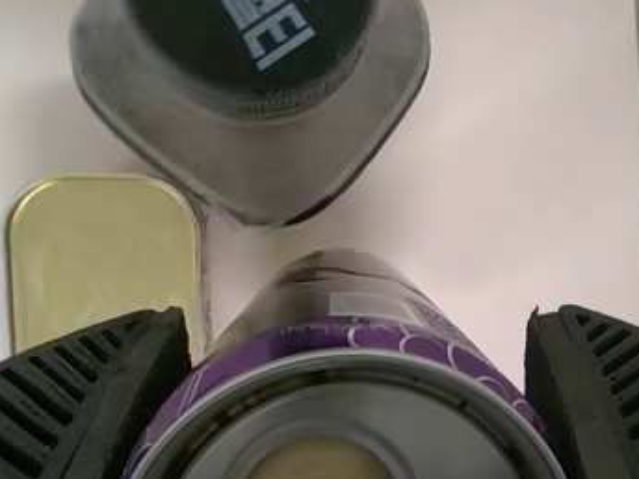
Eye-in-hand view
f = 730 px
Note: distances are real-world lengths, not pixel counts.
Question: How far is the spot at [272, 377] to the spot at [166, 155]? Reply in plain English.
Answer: The spot at [272, 377] and the spot at [166, 155] sit about 80 millimetres from each other.

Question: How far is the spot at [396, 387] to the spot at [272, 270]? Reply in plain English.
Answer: The spot at [396, 387] and the spot at [272, 270] sit about 193 millimetres from each other.

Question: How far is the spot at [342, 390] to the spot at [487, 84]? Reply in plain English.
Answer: The spot at [342, 390] and the spot at [487, 84] sit about 219 millimetres from each other.

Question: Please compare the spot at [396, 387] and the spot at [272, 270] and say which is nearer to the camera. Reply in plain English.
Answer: Between the spot at [396, 387] and the spot at [272, 270], the one more in the foreground is the spot at [396, 387].

